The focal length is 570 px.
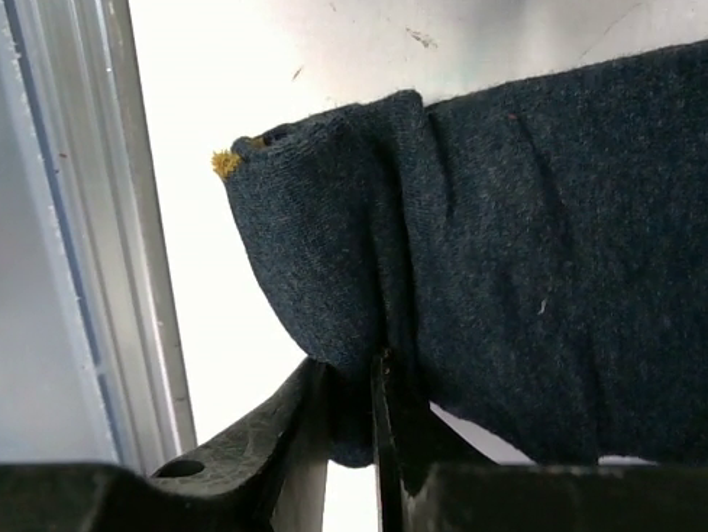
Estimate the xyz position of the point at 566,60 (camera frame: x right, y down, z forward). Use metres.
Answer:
(0.040, -0.039, 0.107)

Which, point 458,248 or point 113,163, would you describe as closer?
point 458,248

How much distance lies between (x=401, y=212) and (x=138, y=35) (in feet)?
0.405

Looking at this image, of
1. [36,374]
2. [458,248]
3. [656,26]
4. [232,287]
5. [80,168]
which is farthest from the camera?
[36,374]

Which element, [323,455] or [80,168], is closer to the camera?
[323,455]

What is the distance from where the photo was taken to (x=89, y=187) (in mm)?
251

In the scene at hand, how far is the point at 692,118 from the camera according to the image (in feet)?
0.301

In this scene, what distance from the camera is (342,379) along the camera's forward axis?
0.442 feet

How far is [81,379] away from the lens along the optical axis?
0.332m

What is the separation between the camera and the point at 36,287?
33.4 centimetres

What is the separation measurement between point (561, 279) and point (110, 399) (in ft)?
0.920

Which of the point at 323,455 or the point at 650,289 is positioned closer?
the point at 650,289

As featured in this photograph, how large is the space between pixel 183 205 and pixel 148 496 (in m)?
0.180

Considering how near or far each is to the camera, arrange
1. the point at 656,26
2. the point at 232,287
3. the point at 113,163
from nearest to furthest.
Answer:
the point at 656,26 < the point at 232,287 < the point at 113,163

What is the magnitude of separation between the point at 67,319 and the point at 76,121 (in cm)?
12.6

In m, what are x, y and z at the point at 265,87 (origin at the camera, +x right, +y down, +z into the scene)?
(-0.025, -0.050, 0.163)

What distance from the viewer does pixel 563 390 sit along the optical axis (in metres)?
0.115

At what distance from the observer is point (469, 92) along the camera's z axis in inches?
4.83

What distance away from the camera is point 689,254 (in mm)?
97

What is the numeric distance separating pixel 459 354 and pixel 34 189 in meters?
0.249

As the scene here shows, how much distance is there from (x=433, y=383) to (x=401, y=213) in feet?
0.134

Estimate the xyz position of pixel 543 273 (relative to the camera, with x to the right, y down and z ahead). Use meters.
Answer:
(0.038, 0.001, 0.112)

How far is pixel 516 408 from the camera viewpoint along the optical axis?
0.397 ft
